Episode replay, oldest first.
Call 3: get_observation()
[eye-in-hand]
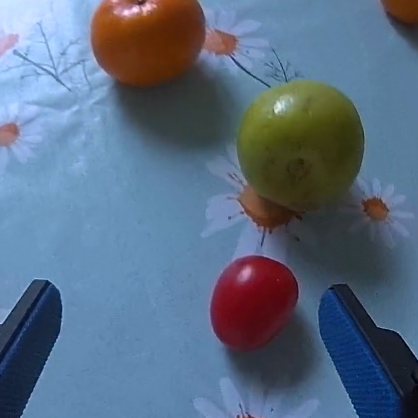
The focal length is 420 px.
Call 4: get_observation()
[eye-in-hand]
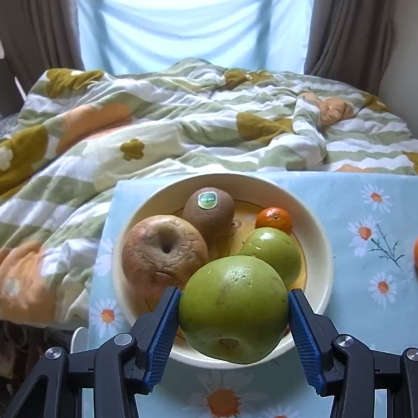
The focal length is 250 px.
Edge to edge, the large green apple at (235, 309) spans five centimetres.
